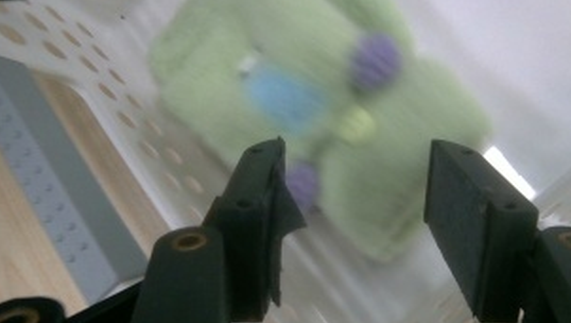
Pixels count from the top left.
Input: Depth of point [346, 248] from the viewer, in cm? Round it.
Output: 16 cm
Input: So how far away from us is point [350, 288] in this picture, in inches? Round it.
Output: 6 in
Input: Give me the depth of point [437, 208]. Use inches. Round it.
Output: 3 in
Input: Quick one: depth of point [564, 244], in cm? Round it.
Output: 6 cm
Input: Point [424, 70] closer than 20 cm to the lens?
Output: yes
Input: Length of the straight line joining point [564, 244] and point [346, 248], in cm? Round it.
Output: 11 cm
